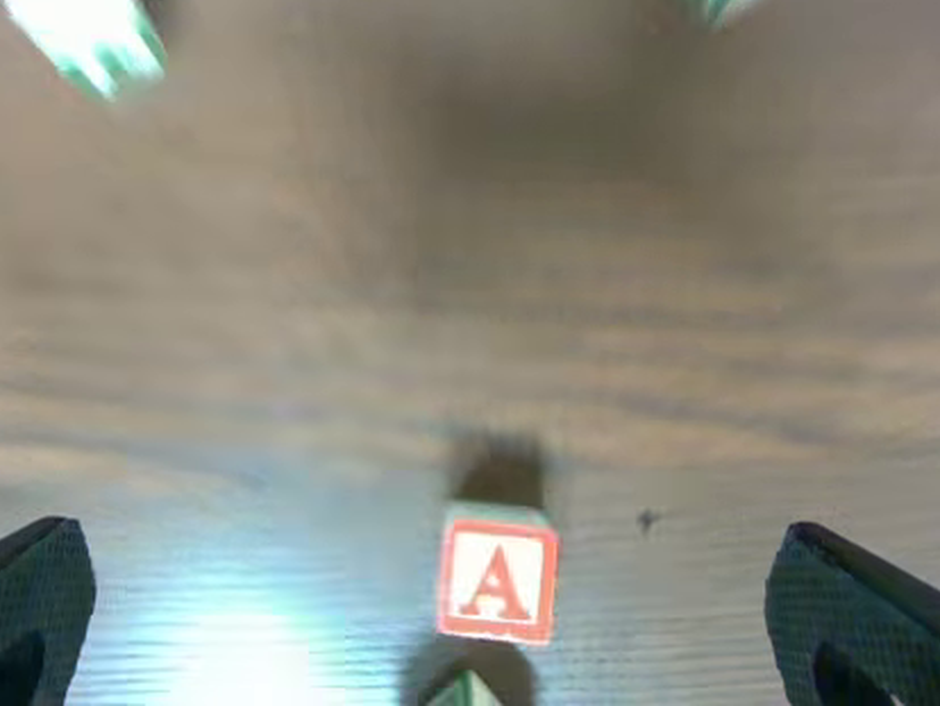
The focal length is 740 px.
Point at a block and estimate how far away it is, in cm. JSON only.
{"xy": [500, 539], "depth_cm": 20.1}
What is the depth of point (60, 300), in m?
0.240
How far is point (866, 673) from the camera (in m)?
0.076
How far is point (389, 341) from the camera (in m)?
0.237
